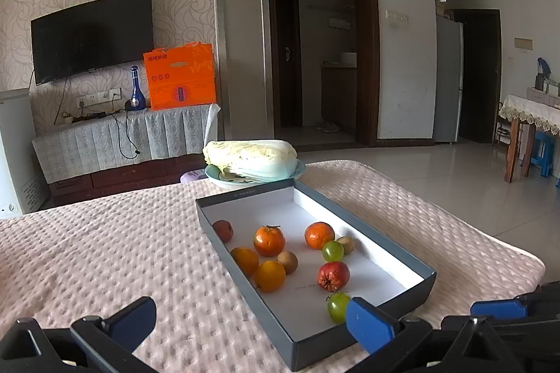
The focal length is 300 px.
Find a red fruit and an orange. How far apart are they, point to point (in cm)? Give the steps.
Red fruit: at (334, 274), depth ≈ 30.1 cm
Orange: at (271, 274), depth ≈ 31.5 cm
Offset in the image plane ≈ 6.4 cm
Depth offset = 31.5 - 30.1 = 1.4 cm
Straight-line distance = √(offset in the image plane² + depth offset²) = √(6.4² + 1.4²) = 6.6 cm
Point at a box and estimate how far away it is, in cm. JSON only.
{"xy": [179, 74], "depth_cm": 157.4}
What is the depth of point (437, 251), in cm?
36.8
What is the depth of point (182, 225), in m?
0.476
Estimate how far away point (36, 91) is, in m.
1.639
